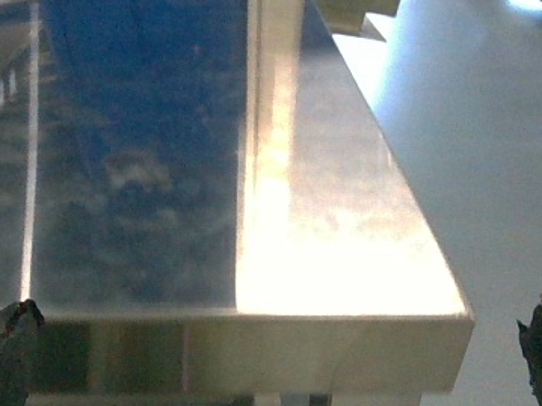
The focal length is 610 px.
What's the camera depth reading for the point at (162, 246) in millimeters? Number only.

226

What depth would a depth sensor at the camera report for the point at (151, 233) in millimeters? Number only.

232

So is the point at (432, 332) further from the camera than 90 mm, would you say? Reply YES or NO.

YES.

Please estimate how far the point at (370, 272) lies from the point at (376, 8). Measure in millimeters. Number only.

616

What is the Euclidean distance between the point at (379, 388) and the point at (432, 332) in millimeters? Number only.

29

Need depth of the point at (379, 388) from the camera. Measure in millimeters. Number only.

218

